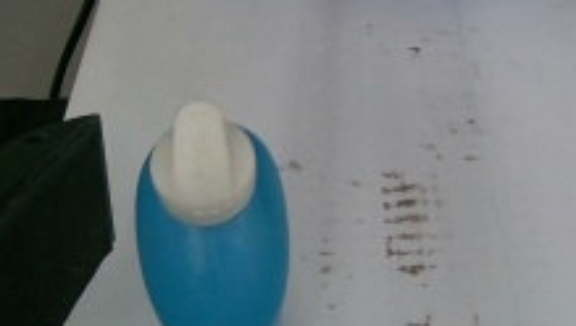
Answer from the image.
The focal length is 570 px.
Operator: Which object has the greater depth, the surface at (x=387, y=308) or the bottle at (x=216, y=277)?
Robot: The surface at (x=387, y=308).
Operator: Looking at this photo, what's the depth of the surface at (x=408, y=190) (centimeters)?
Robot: Approximately 38.8 cm.
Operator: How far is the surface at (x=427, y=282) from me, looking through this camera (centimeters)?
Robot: Approximately 35.9 cm.
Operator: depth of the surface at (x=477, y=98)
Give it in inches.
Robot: Approximately 16.8 in.
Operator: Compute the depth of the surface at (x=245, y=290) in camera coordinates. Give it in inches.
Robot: Approximately 7.6 in.
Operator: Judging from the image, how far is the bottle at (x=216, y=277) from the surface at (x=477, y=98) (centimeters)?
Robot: Approximately 30.3 cm.
